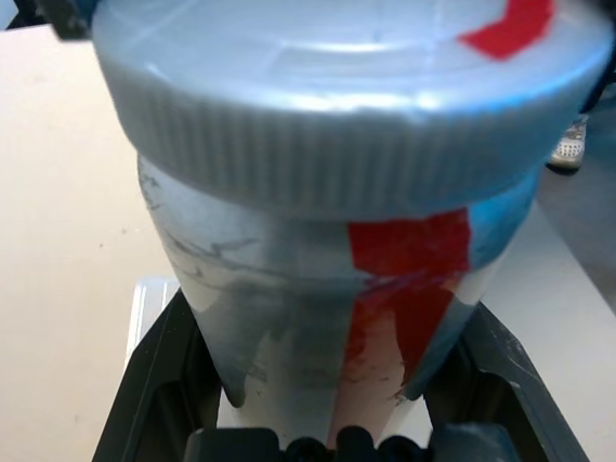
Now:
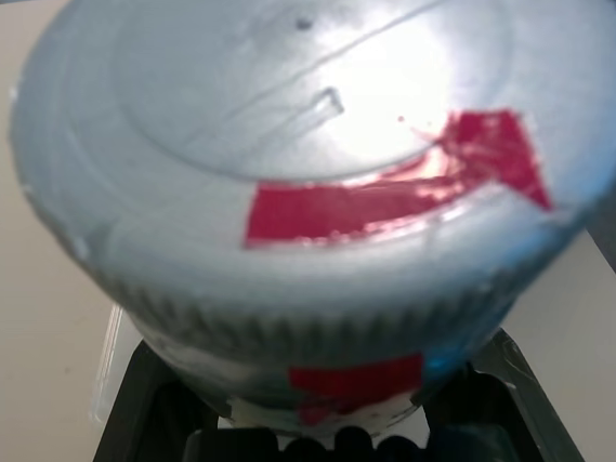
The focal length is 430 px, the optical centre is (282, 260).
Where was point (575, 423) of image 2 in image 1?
hidden
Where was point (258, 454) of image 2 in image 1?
on the gripper
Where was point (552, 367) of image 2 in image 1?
hidden
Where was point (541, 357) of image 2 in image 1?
hidden
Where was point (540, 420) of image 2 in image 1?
on the gripper
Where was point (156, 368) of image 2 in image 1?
on the gripper
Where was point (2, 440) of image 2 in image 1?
out of view
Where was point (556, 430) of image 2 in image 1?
on the gripper
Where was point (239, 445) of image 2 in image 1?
on the gripper
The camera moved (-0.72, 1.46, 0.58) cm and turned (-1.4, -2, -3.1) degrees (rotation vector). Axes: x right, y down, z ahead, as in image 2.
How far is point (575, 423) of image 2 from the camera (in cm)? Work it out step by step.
In image 1: hidden, so can't triangulate
Depth ≈ 17.2 cm
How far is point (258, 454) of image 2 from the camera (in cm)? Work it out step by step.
In image 1: it moves with the camera, so can't triangulate
Depth ≈ 6.2 cm
